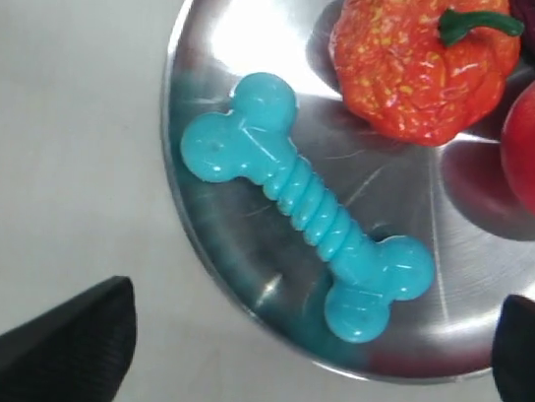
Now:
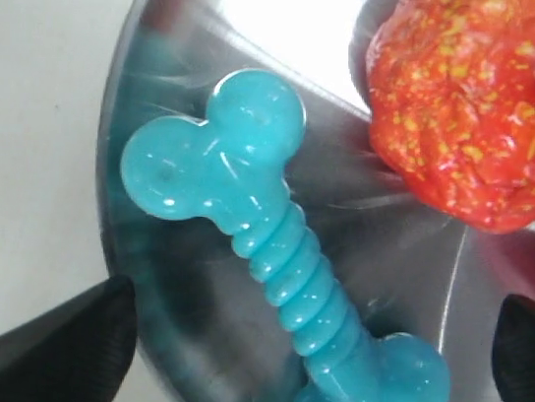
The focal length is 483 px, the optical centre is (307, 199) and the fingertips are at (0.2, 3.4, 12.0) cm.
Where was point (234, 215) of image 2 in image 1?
[261, 169]
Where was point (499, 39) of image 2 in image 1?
[406, 17]
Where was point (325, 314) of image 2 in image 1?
[335, 227]
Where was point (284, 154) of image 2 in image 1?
[287, 123]
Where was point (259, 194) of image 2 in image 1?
[275, 152]
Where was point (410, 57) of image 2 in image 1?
[355, 39]
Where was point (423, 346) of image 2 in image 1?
[411, 239]
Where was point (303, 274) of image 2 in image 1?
[315, 201]
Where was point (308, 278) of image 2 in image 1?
[318, 203]
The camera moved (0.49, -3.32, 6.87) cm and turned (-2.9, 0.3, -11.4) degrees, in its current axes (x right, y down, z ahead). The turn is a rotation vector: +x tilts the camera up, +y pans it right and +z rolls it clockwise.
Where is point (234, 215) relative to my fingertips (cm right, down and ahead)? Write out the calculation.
In image 1: (261, 169)
Lens distortion: small
Without the rotation = (261, 169) rotated by (2.9, -0.3, 11.4) degrees = (268, 136)
Shift in y = 136 − 215 = -79 px
Pixels from centre = 136 − 199 = -63 px
Depth = (focal length × move down − pixels from centre × move ahead) ÷ shift = (483 × (-3.32) − (-63) × 6.87) ÷ (-79) = (-1603.56 − (-432.81)) ÷ (-79) = -1170.75 ÷ (-79) = 14.8 cm
Right of the camera = (x − centre x) × depth ÷ focal length = (234 − 307) × 14.8 ÷ 483 = -2.2 cm
Down from the camera = (y − centre y) × depth ÷ focal length = (215 − 199) × 14.8 ÷ 483 = 0.5 cm
From the fingertips = (right, down, depth) − fingertips = (-2.2, 0.5, 14.8) − (0.2, 3.4, 12.0) = (-2.4, -2.9, 2.8) cm
Between the fingers? no
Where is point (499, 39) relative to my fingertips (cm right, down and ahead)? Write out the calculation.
In image 1: (406, 17)
Lens distortion: small
Without the rotation = (406, 17) rotated by (2.9, -0.3, 11.4) degrees = (442, 12)
Shift in x = 442 − 499 = -57 px
Pixels from centre = 442 − 307 = 135 px
Depth = (focal length × move right − pixels from centre × move ahead) ÷ shift = (483 × 0.49 − 135 × 6.87) ÷ (-57) = (236.67 − 927.45) ÷ (-57) = -690.78 ÷ (-57) = 12.1 cm
Right of the camera ≈ 4.7 cm
Down from the camera ≈ -3.9 cm
From the fingertips = (right, down, depth) − fingertips = (4.7, -3.9, 12.1) − (0.2, 3.4, 12.0) = (4.5, -7.3, 0.1) cm
Between the fingers? no
